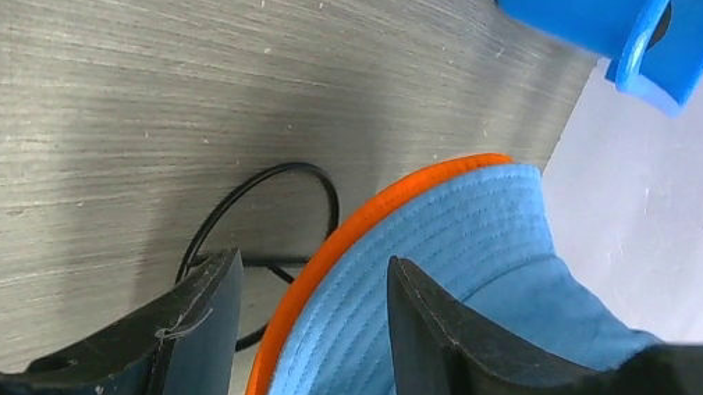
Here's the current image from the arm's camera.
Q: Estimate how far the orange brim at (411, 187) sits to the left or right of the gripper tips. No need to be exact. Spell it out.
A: Right five centimetres
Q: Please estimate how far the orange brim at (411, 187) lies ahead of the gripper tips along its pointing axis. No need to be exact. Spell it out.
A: Nine centimetres
